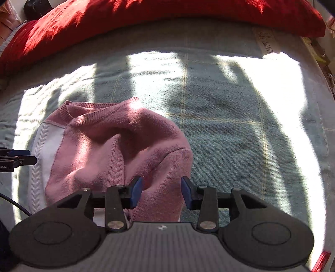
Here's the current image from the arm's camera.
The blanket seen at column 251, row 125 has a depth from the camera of 252 millimeters.
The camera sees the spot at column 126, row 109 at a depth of 257 millimeters.
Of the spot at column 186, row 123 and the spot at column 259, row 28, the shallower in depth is the spot at column 186, row 123.
